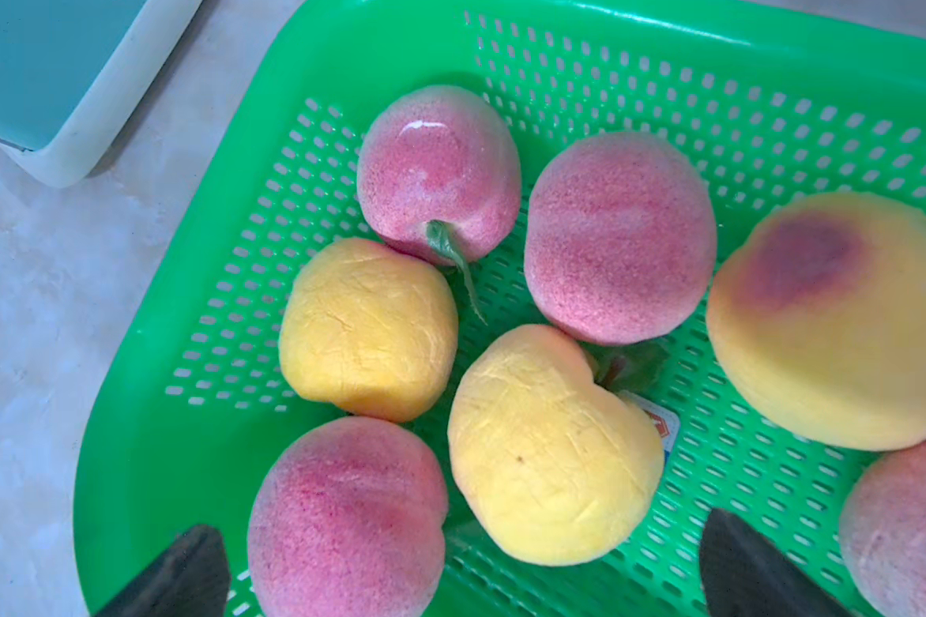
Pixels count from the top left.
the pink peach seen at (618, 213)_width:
6.5 cm
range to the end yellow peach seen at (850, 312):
15.5 cm
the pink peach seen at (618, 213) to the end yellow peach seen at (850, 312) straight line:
7.2 cm
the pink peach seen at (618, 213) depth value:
18.0 cm
